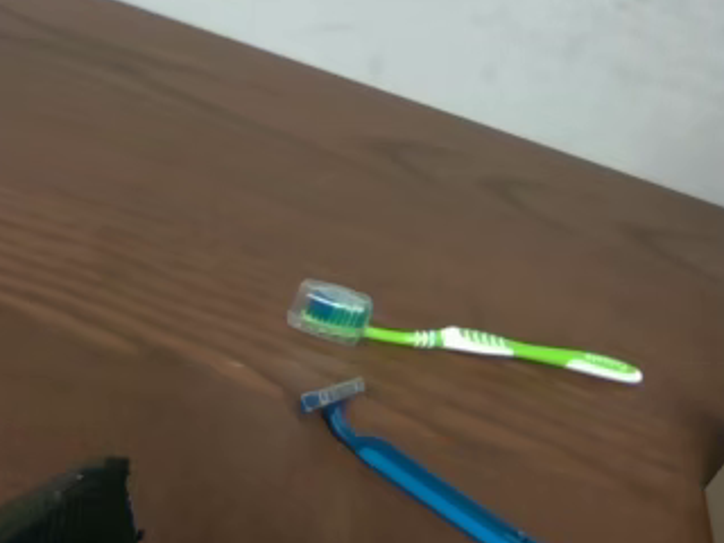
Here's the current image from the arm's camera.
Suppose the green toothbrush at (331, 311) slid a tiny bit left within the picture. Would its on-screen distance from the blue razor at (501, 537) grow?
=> yes
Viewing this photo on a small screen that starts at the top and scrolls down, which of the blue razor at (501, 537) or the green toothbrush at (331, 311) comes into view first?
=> the green toothbrush
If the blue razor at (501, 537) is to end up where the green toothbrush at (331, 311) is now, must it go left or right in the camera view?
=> left
